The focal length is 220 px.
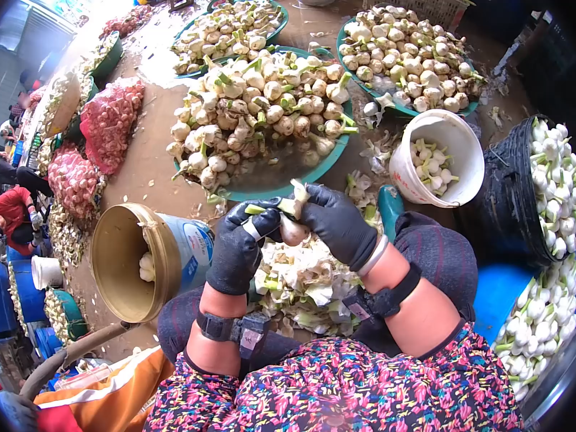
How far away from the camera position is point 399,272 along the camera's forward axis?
224 mm

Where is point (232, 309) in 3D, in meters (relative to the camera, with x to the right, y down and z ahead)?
(-0.075, 0.127, 0.277)

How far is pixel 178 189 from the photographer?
0.84 meters

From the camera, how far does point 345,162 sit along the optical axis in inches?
29.18

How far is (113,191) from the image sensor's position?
95.9cm

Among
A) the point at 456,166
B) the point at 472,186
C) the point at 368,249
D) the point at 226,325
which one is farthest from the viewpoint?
the point at 456,166

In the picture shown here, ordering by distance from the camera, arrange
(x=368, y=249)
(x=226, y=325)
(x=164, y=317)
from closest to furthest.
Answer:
(x=368, y=249) < (x=226, y=325) < (x=164, y=317)

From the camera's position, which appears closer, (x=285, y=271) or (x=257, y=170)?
(x=285, y=271)

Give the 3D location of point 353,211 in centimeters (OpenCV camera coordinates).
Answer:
(7.7, -0.5, 25.2)

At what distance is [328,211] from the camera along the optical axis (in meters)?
0.26

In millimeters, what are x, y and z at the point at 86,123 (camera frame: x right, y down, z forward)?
(-1095, -508, 751)

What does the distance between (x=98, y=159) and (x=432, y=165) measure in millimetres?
1630

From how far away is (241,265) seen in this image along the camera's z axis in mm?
262

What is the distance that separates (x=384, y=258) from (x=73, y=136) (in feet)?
6.65

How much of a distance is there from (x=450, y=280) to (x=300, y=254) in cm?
34.9

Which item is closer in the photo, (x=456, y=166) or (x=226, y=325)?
(x=226, y=325)

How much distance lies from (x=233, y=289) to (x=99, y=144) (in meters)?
1.27

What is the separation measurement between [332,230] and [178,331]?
11.76 inches

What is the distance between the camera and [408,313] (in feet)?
0.69

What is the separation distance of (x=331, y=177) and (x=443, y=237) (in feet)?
1.76

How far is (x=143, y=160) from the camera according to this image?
0.94m

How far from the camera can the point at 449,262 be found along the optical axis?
0.23 meters

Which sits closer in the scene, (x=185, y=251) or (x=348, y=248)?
(x=348, y=248)
